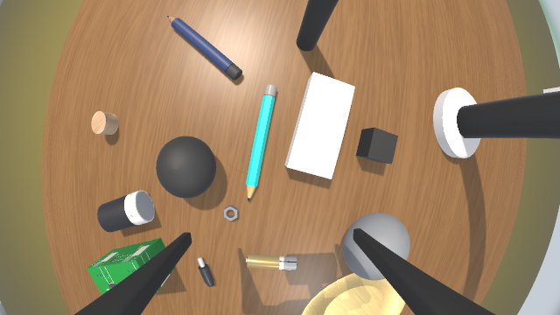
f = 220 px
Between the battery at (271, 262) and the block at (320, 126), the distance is 13.7 cm.
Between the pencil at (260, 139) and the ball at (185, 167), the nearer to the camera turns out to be the ball.
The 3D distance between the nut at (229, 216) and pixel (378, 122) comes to 18.0 cm.
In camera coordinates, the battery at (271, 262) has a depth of 19.5 cm.
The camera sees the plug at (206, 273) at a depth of 19.4 cm.
